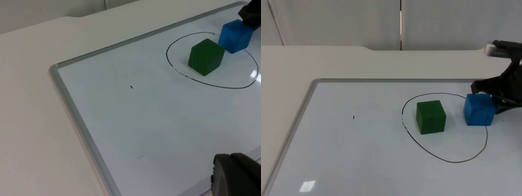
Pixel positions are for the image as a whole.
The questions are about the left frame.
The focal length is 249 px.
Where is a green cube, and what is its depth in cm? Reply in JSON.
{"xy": [205, 57], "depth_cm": 51.3}
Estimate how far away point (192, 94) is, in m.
0.510
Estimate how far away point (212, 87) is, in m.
0.522
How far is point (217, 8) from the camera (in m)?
0.723
